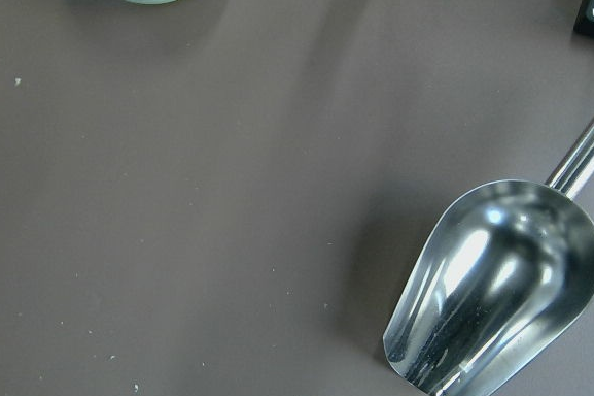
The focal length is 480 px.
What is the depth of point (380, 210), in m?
0.332
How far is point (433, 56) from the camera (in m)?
0.350
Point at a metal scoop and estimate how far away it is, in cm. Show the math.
Location: (505, 274)
Opposite edges: (469, 191), (578, 315)
Size in pixels = √((578 − 469)² + (315 − 191)²) = 165 px
True size ≈ 9.4 cm
Distance = focal length × true size ÷ size in pixels = 480 × 9.4 ÷ 165 = 27.3 cm
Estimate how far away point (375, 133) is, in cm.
34.3
